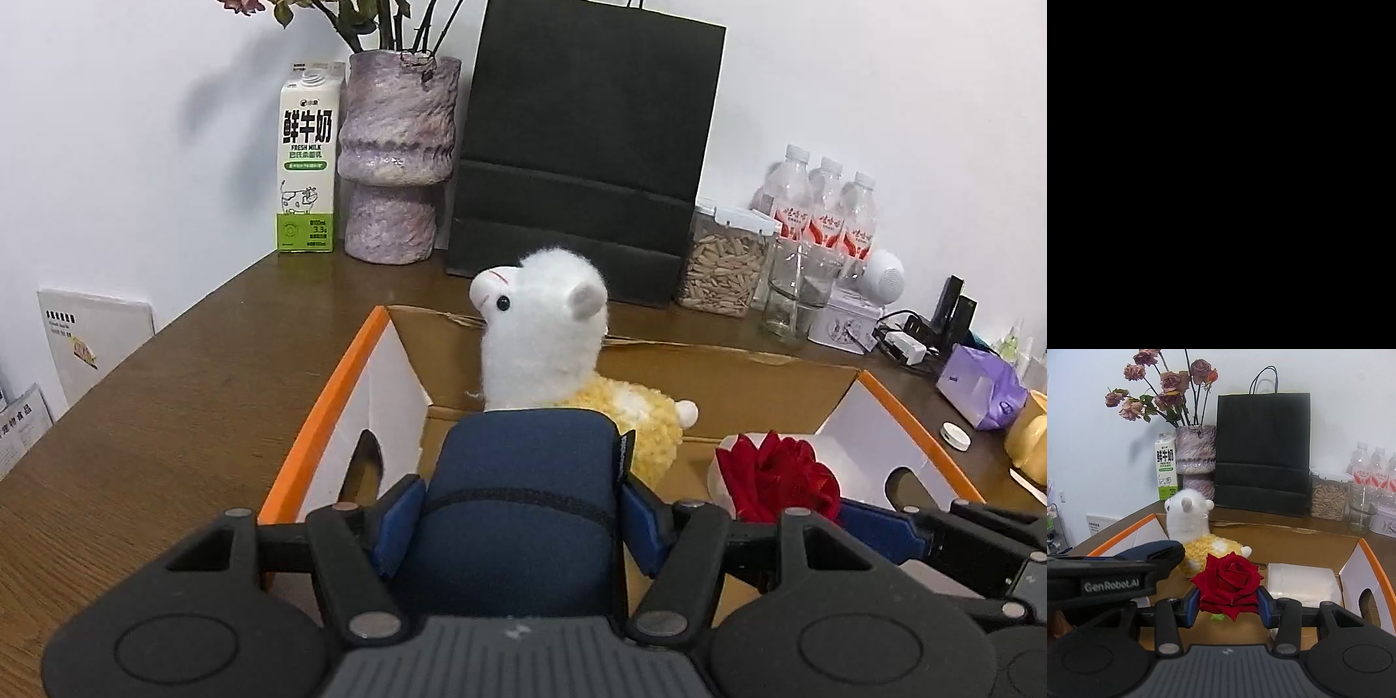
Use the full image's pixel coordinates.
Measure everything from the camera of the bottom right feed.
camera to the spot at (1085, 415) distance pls approximately 0.824 metres
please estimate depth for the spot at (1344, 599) approximately 0.214 metres
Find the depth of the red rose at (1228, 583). approximately 0.127 metres
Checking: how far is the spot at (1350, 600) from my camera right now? approximately 0.199 metres
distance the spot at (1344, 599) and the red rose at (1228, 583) approximately 0.190 metres
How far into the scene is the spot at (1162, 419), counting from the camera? approximately 0.676 metres
